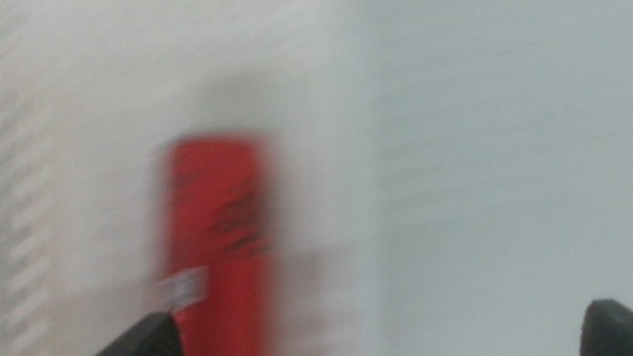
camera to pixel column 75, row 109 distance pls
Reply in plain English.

Roughly 39.1 cm.

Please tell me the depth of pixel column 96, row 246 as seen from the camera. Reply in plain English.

37.8 cm from the camera.

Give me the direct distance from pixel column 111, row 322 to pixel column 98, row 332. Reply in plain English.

They're about 0.8 cm apart.

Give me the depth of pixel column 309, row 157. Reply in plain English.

Somewhere near 37.9 cm.

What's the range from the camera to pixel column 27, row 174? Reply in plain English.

36.8 cm from the camera.

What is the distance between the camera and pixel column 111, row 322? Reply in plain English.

About 37.2 cm.

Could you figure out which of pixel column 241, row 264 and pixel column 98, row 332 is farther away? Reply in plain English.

My answer is pixel column 98, row 332.

